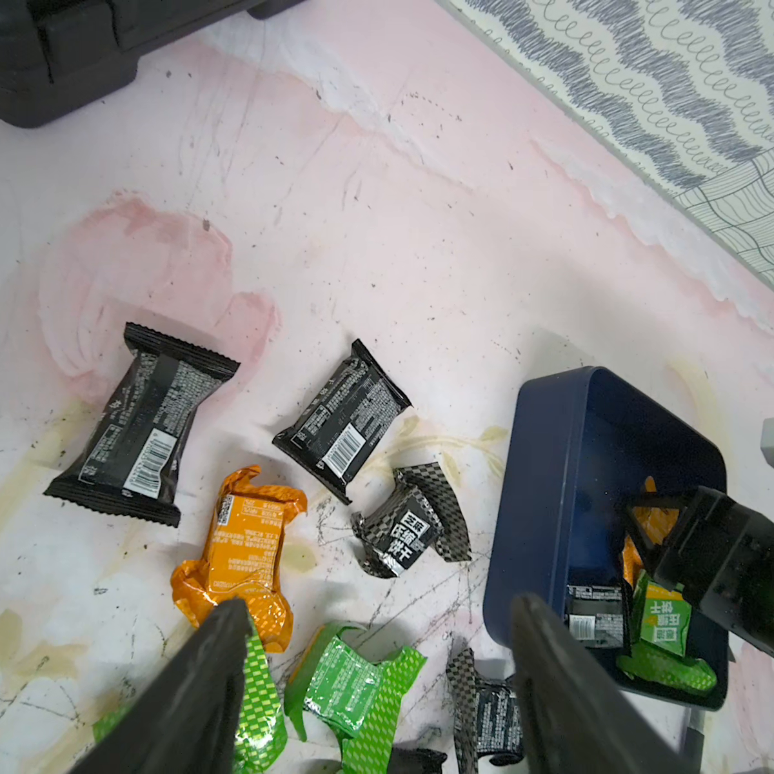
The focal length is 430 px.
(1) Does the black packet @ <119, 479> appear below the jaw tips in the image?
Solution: no
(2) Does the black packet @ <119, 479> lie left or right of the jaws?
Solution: left
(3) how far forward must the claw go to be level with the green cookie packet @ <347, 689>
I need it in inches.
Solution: roughly 2.6 in
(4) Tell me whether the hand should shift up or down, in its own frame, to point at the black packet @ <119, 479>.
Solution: down
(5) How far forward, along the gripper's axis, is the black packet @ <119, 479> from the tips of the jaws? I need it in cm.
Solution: roughly 8.6 cm
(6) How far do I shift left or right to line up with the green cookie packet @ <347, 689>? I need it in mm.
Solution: 16 mm left
